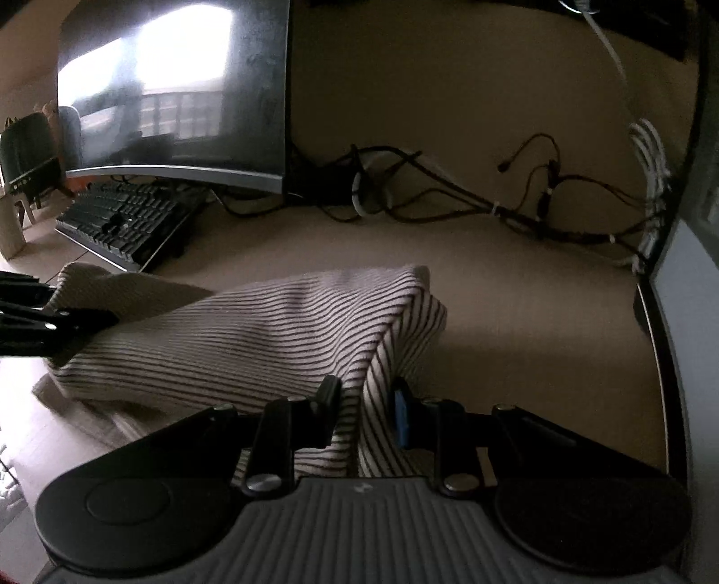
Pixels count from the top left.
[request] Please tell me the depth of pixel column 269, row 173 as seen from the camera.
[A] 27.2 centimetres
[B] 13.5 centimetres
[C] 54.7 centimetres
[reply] A
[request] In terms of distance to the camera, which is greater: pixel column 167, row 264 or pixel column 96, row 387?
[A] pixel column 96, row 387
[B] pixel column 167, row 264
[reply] B
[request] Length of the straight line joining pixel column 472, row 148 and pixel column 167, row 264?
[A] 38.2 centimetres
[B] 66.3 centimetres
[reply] A
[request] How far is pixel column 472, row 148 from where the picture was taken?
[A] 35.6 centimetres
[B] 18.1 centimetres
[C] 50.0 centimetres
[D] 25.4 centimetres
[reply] A
